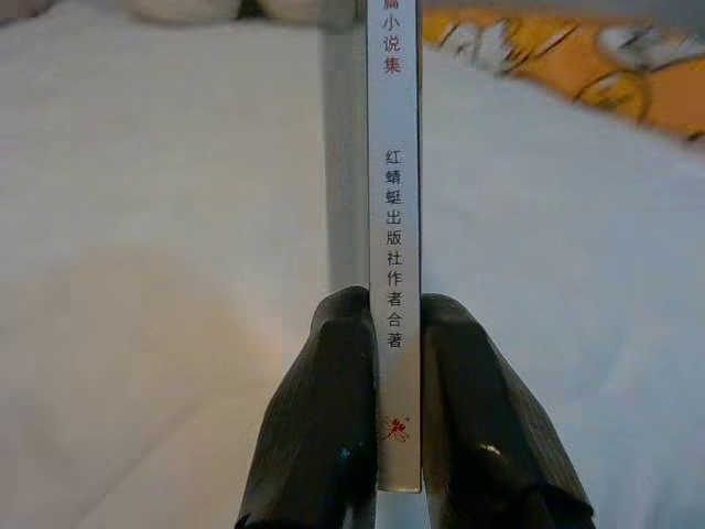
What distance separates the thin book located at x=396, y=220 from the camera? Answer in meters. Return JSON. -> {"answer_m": 0.078}
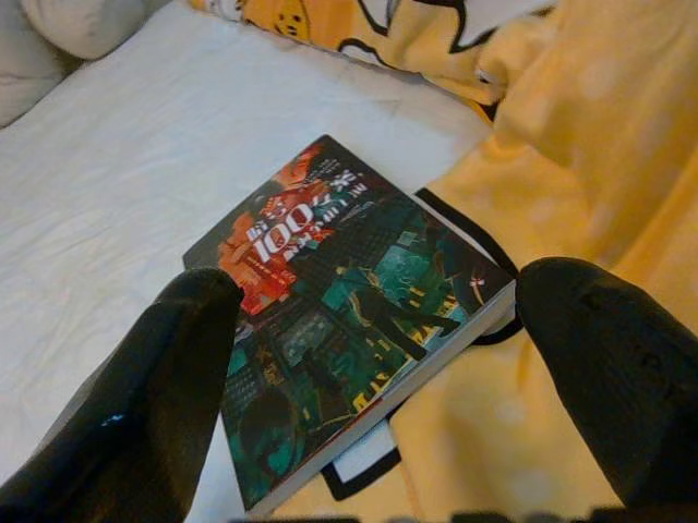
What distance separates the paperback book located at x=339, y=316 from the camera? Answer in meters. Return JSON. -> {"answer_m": 0.212}
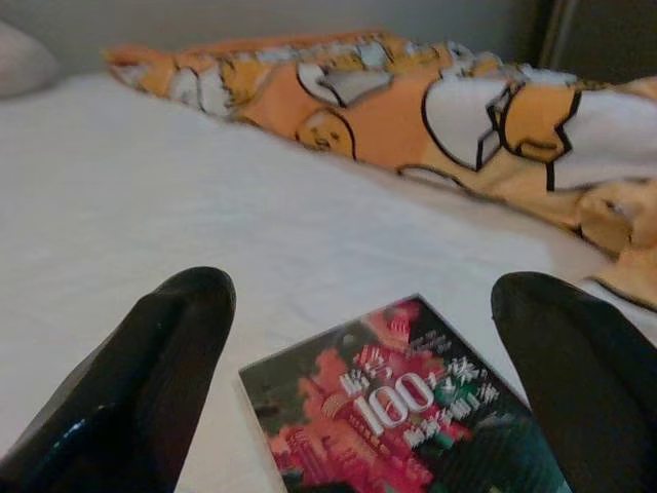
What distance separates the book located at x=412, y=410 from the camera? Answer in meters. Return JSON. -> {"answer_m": 0.244}
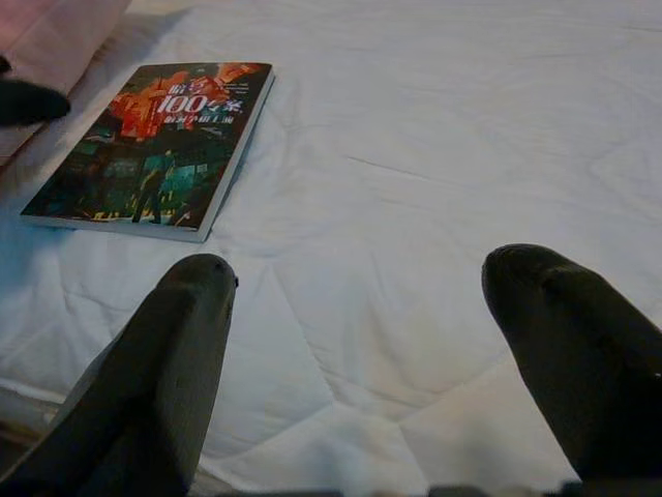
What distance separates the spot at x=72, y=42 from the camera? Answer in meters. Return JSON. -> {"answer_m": 0.389}
